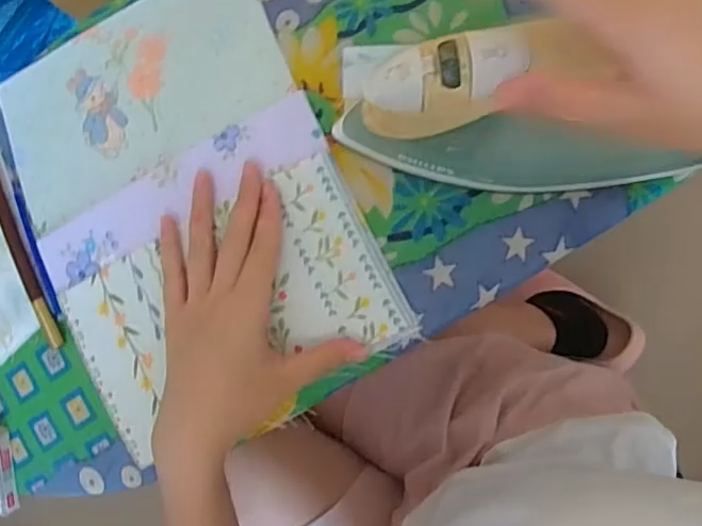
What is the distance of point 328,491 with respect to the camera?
53.6 centimetres

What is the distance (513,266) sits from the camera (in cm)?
38.4

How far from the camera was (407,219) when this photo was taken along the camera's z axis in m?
0.391

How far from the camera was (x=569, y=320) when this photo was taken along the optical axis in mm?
732

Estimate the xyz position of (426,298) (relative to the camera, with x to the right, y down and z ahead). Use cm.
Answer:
(4.5, 2.1, 39.0)

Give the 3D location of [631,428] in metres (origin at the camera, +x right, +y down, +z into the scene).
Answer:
(0.220, 0.140, 0.489)

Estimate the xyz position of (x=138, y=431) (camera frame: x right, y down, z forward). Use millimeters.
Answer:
(-142, 107, 399)

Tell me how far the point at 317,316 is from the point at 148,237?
0.119m

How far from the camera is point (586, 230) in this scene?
0.381 m

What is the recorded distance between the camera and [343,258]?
392 mm

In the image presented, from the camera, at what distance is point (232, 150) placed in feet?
1.312

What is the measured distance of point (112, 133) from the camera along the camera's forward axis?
1.333 feet

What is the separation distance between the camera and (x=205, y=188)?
39.4 cm
